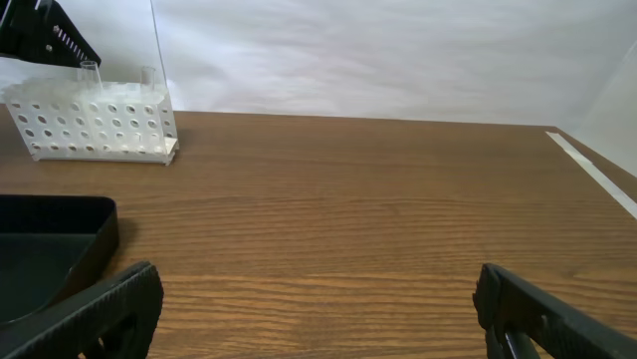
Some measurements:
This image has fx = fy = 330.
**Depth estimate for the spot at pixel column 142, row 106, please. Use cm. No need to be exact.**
40

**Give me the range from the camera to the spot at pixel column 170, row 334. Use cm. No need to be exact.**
25

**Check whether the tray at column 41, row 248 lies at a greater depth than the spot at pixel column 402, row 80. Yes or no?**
No.

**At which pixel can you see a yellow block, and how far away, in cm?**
No yellow block visible.

